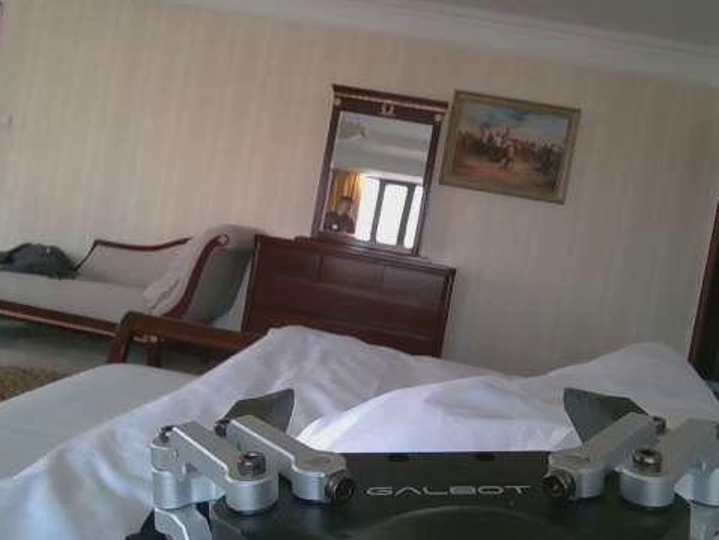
Query: Need to know the nearer one: the spot at <209, 309> or the spot at <115, 223>.
Result: spot at <209, 309>
Query: Next, the distance between the spot at <418, 221> and the spot at <209, 309>. Use meters. A rough figure will do. Just the number.
Result: 1.4
Query: distance from camera to the spot at <301, 154> in meters? A rough figure will do. Just the number.
Result: 3.8
Query: Give the depth of the spot at <643, 331> relative to the camera. Use meters. A rough figure will do. Just the number.
Result: 3.6
